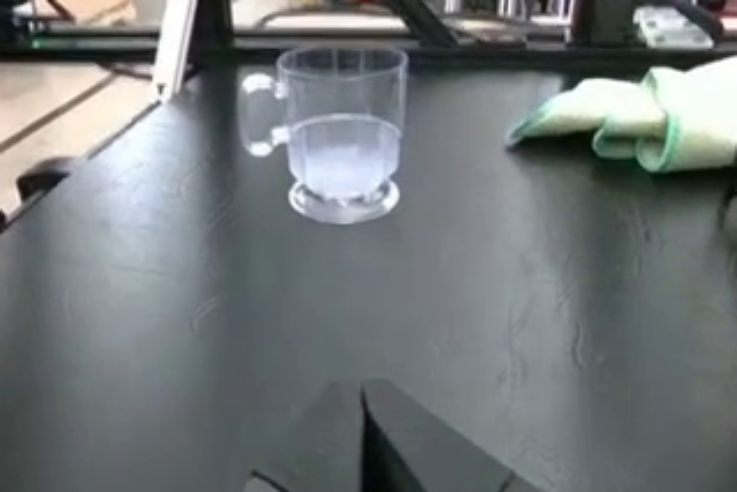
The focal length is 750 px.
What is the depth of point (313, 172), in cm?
42.7
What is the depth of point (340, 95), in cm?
40.0
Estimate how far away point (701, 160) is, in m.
0.443
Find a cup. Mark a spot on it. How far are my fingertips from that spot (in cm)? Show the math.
Where the fingertips would meet: pixel (359, 411), depth ≈ 10.9 cm
Cup: pixel (322, 107), depth ≈ 40.4 cm
Forward = object depth - fingertip depth = 40.4 - 10.9 = 29.5 cm
Right of the fingertips ≈ 0.9 cm
Down from the fingertips ≈ -11.3 cm
Straight-line distance = √(forward² + right² + down²) = √(29.5² + 0.9² + (-11.3)²) = 31.6 cm
